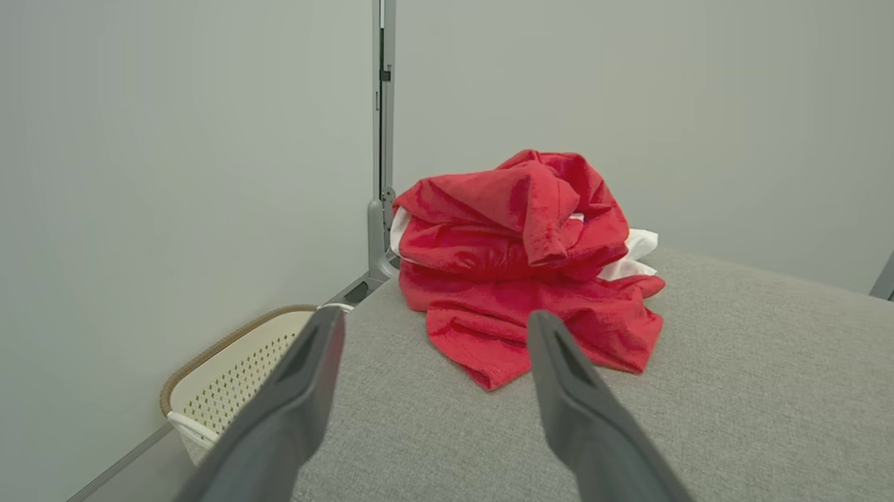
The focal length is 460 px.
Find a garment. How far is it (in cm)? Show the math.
Pixel: (499, 255)
Edge pixels: (399, 282), (625, 256)
Apparent span = √((625 - 399)² + (282 - 256)²) = 227 px
True span ≈ 19.8 cm
Depth = focal length · true span / apparent span = 460 · 19.8 / 227 = 40.1 cm
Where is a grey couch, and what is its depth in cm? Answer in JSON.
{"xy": [824, 402], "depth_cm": 31.6}
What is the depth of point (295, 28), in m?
0.666
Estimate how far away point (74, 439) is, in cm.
51.8
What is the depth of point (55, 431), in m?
0.494
